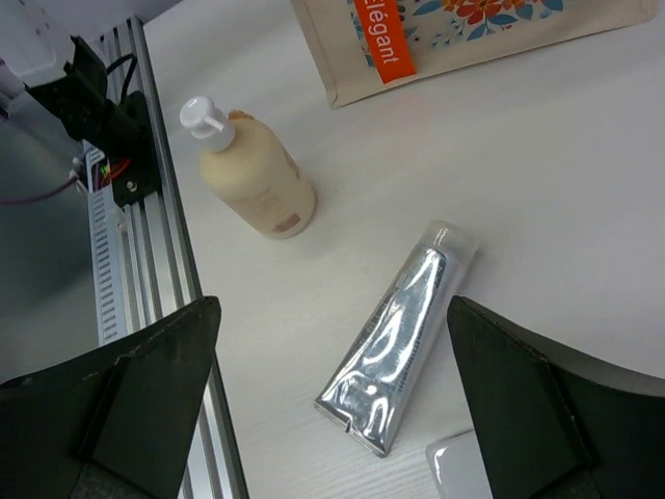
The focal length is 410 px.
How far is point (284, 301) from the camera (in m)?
0.42
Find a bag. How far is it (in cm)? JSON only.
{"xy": [370, 46], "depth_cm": 41.4}
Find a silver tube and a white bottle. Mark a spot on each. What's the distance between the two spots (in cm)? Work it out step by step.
Silver tube: pixel (366, 394), depth: about 34.2 cm
White bottle: pixel (247, 168), depth: about 34.2 cm
Difference across the image: about 21.4 cm
Depth difference = 34.2 - 34.2 = 0.0 cm
Total distance = sqrt(difference across the image^2 + depth difference^2) = sqrt(21.4^2 + 0.0^2) = 21.4 cm
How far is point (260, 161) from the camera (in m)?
0.34
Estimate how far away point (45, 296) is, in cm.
52.9
